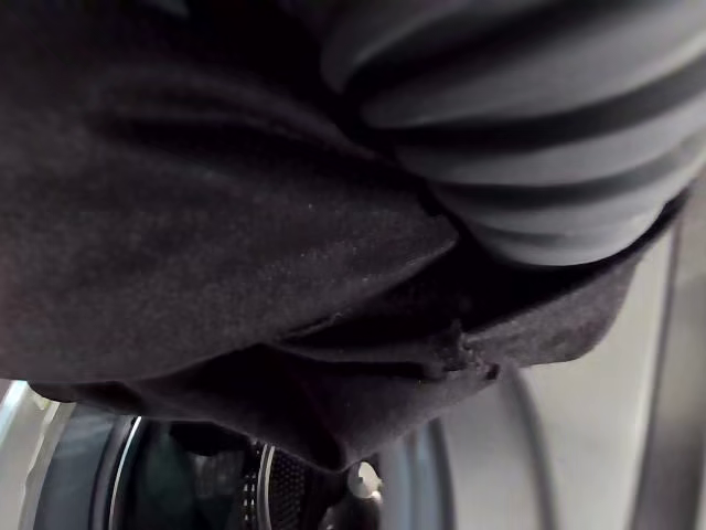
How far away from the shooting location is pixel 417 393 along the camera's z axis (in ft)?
0.300

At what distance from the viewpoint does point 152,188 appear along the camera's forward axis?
5.5 centimetres

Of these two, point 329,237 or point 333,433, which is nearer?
point 329,237

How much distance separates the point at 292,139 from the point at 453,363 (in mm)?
62

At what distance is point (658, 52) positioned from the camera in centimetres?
4.2

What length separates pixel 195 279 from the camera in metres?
0.064

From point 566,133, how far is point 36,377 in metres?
0.115

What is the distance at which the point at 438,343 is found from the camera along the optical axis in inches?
2.96

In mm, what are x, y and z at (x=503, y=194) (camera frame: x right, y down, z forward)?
(26, -15, 60)

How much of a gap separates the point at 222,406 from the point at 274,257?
49mm

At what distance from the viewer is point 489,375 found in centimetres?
9.7

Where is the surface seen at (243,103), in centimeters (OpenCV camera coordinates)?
(-2.0, -2.9, 5.6)

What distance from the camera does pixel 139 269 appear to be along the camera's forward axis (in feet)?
0.199

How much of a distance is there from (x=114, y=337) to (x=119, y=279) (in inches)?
0.63

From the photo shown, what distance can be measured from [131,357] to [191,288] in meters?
0.024

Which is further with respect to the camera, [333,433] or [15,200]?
[333,433]

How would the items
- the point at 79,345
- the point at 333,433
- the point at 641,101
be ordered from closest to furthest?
1. the point at 641,101
2. the point at 79,345
3. the point at 333,433

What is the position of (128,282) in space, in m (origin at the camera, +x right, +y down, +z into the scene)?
(-0.043, 0.001, 0.061)

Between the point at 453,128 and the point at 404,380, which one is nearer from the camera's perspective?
the point at 453,128

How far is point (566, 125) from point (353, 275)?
44mm

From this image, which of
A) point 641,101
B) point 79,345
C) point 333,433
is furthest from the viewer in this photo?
point 333,433

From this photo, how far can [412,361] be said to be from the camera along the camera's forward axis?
83mm

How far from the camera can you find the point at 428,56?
5.2 centimetres
